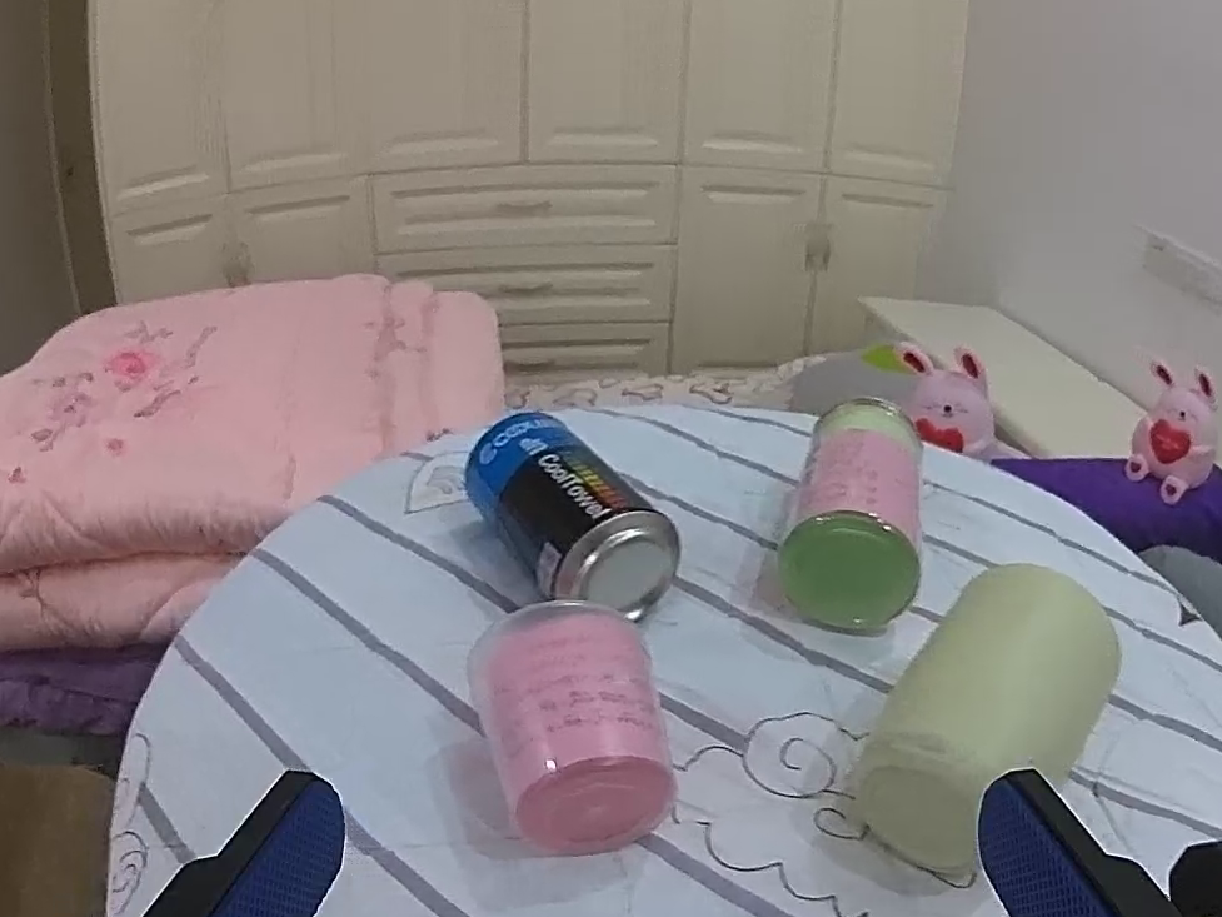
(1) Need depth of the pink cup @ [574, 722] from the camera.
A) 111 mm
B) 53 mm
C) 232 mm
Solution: C
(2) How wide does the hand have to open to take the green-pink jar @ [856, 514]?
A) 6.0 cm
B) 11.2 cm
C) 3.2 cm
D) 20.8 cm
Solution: A
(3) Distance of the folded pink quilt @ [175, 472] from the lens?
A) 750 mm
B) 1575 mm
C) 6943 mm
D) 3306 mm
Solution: A
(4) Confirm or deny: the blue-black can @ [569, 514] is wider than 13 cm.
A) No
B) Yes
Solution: A
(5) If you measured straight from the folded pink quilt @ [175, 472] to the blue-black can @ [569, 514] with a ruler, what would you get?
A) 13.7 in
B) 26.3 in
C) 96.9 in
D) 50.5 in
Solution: B
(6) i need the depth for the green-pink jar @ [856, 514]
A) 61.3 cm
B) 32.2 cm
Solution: B
